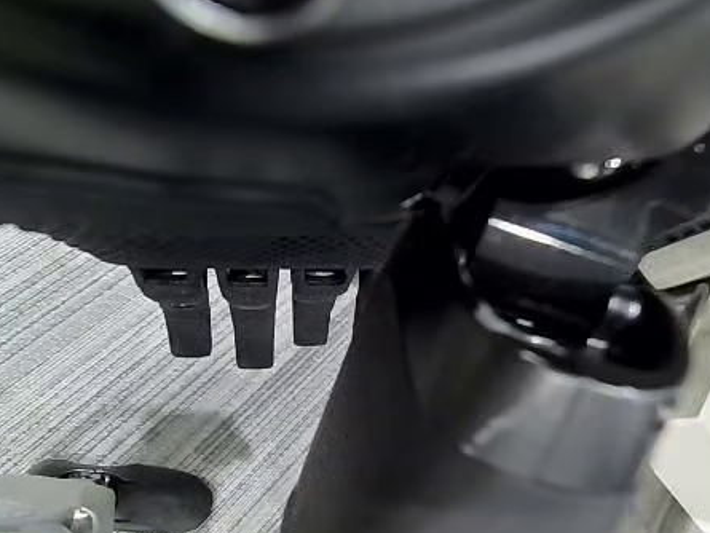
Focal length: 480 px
Checking: how far is point [260, 288] from point [169, 436]? (Unit: millimetres) about 486 mm
Checking: how far is point [492, 66] from point [406, 407]? (Unit: millimetres) about 39 mm
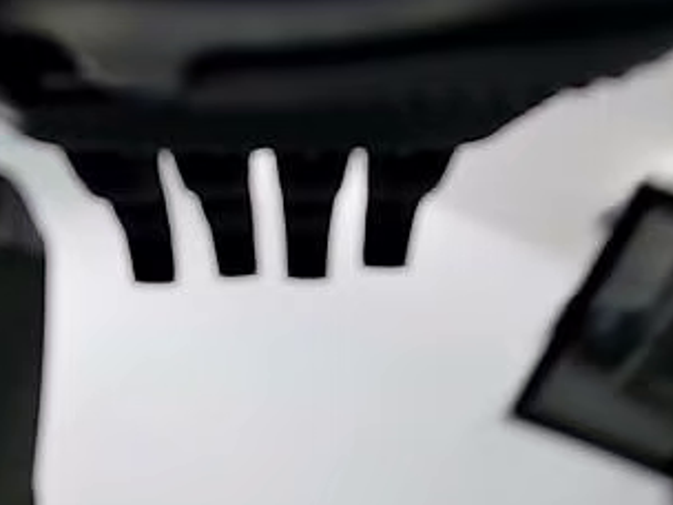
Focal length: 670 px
Checking: how far is point [596, 76] from point [36, 441]? (Unit: millimetres) about 78 mm
Checking: how far is point [262, 71] from point [43, 122]? (Unit: millimetres) about 23 mm
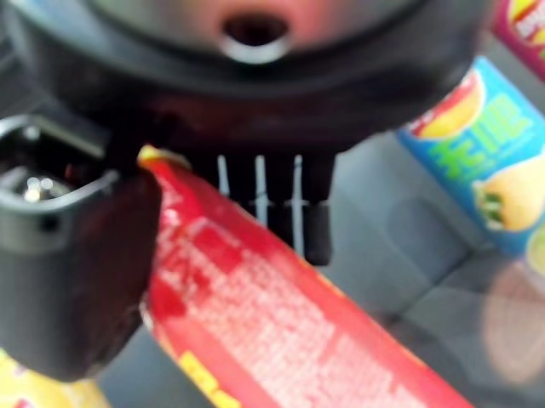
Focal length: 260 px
Checking: how far is point [148, 315] from point [157, 201]? (Unit: millimetres) about 38 mm
Checking: how far is point [473, 118] from point [536, 291]? (Unit: millimetres) about 128 mm
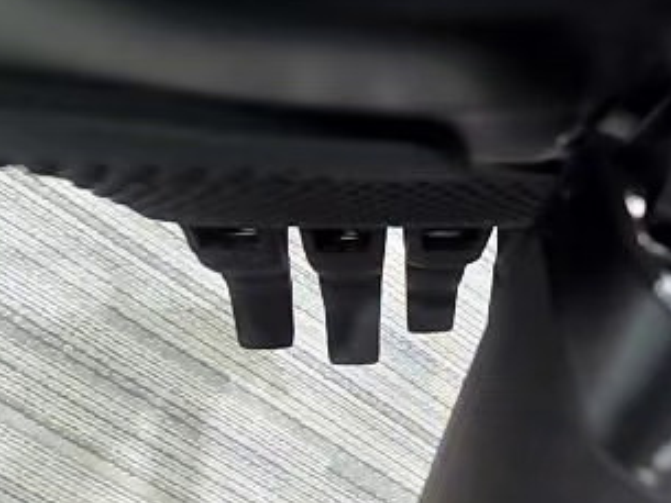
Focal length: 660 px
Checking: how far is point [414, 293] from point [27, 192]? (Unit: millimetres) about 478 mm
Checking: how far is point [328, 148] from point [124, 119]? (Unit: millimetres) about 19 mm
